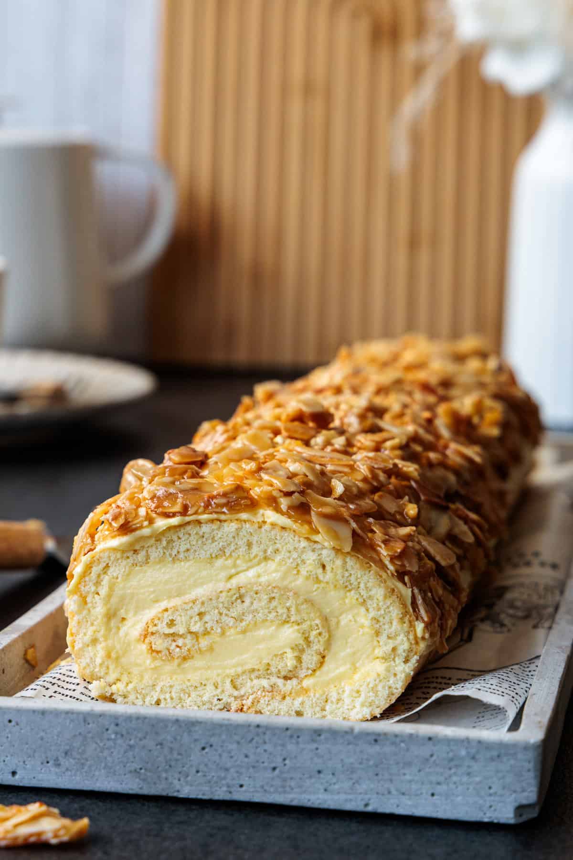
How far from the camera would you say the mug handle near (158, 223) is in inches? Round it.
42 inches
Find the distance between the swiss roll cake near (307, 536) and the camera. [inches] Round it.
20 inches
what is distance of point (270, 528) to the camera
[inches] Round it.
20 inches
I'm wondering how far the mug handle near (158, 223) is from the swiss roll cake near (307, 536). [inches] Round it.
24 inches
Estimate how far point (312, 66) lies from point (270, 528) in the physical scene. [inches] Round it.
26 inches
